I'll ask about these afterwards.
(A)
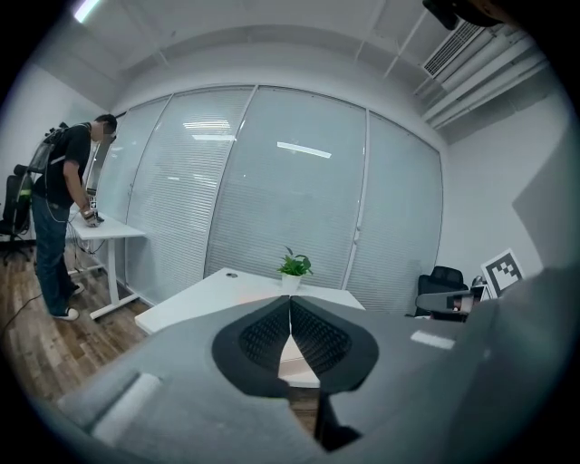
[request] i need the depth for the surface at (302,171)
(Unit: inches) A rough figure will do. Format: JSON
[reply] {"answer_in": 38}
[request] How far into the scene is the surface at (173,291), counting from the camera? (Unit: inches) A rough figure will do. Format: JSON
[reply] {"answer_in": 38}
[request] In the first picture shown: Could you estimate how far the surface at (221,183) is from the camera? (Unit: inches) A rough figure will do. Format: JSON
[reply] {"answer_in": 38}
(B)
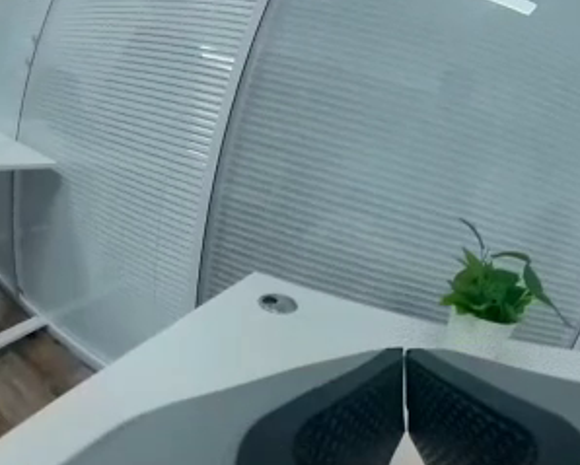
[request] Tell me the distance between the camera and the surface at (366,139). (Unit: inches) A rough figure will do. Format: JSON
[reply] {"answer_in": 26}
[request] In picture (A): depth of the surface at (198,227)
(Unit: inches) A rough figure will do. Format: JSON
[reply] {"answer_in": 38}
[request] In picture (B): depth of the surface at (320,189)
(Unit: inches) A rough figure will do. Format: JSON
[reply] {"answer_in": 28}
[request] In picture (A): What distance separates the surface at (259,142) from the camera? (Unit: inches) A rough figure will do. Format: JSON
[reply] {"answer_in": 38}
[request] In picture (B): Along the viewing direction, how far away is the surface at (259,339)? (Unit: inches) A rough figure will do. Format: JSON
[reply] {"answer_in": 17}
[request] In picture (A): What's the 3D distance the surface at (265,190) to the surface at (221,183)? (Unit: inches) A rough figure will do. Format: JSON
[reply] {"answer_in": 14}
